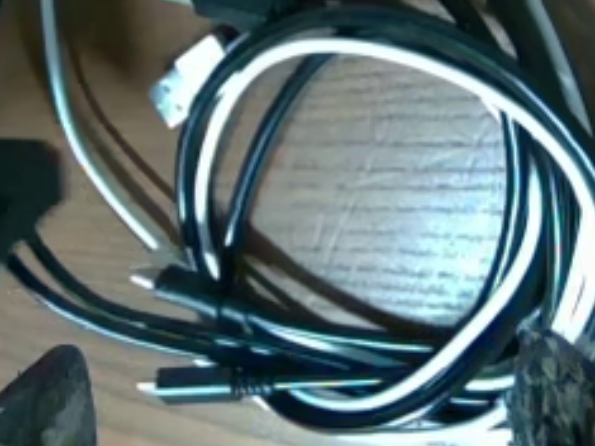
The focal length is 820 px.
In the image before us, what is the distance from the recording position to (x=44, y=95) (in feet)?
0.779

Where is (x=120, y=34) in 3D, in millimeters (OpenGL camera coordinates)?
(-48, 51, -216)

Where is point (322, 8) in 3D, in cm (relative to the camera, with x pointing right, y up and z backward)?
(0.5, 4.6, -17.4)

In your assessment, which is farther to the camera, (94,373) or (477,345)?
(94,373)

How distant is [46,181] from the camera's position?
19.3 centimetres

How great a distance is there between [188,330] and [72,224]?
5.1 cm

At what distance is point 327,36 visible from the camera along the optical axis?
0.564 feet

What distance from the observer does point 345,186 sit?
19.7 cm

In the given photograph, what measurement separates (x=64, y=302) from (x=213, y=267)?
0.061 meters

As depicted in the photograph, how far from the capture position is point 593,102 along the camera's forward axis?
0.162 meters

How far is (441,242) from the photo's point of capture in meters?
0.189

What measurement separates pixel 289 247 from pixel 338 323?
0.022 metres

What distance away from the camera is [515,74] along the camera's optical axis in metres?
0.155

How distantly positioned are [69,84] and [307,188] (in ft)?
0.261

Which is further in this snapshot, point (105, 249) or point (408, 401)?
point (105, 249)

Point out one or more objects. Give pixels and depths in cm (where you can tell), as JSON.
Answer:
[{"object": "white plug", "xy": [191, 79], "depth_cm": 20.0}, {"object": "white cable", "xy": [365, 51]}]

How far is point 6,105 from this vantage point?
0.810 feet

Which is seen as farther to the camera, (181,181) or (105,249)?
(105,249)
